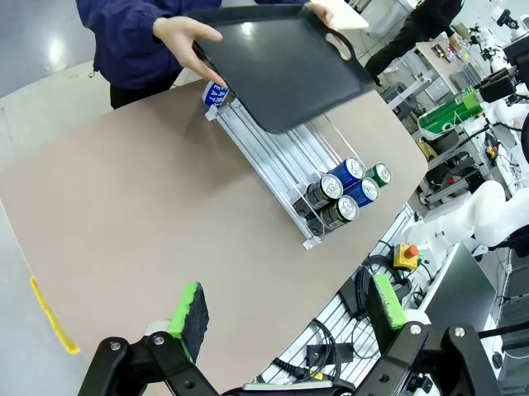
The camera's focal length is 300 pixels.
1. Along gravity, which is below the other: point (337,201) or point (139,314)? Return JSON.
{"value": "point (139,314)"}
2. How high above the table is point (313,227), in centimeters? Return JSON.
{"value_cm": 2.4}
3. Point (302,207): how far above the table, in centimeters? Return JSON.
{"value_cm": 3.5}
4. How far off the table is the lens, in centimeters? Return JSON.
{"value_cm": 52.9}
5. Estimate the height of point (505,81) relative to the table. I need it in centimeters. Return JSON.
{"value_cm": 48.9}
